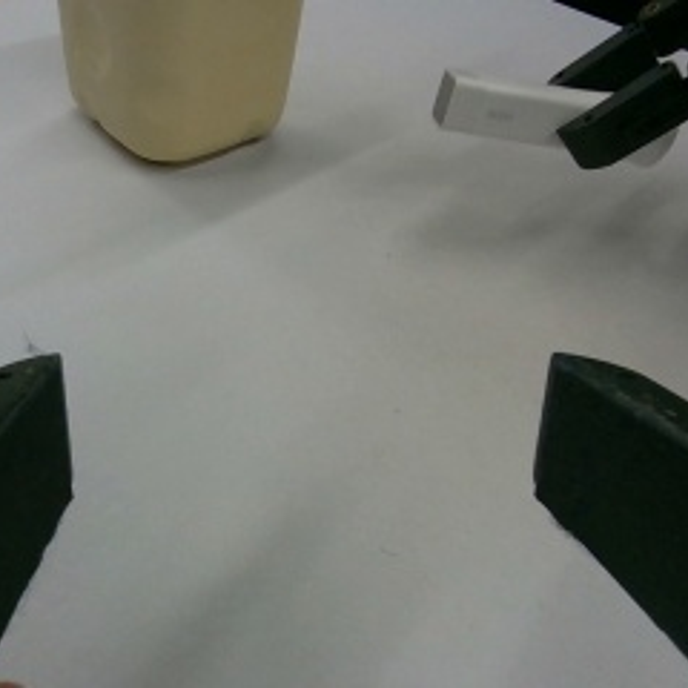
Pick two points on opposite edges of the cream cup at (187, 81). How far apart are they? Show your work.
Physical size ~ 9.7 cm
Edges: (70, 81), (288, 81)
Size in pixels = 288 - 70 = 218 px
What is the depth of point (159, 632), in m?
0.144
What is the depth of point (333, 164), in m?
0.297
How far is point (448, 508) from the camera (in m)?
0.176
